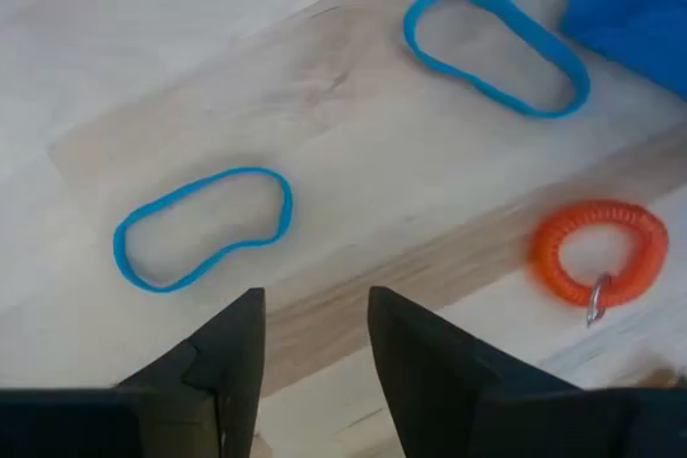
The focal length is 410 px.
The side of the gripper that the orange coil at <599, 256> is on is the right.
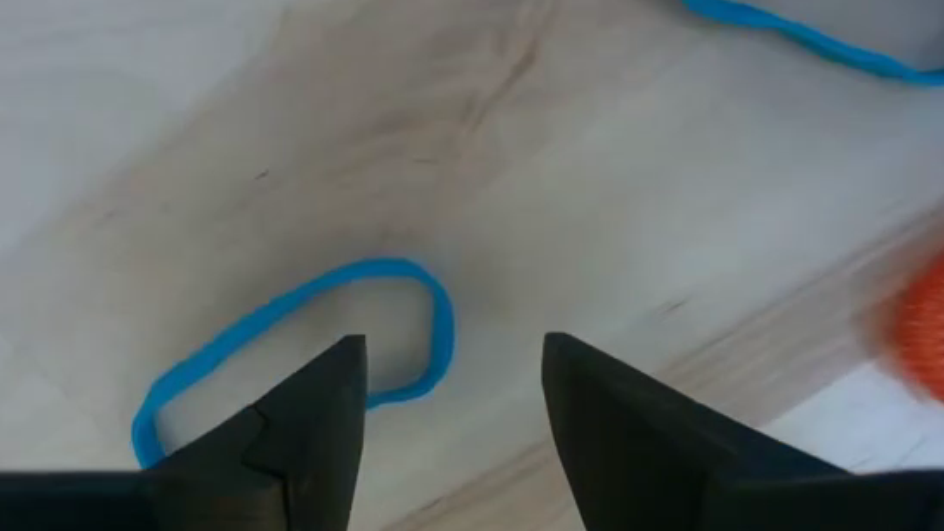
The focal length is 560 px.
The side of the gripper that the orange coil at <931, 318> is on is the right.
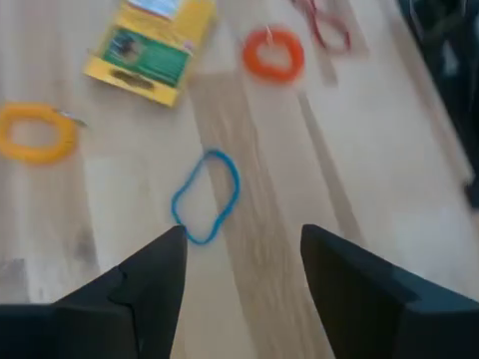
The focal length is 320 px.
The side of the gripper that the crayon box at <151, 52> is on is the left.
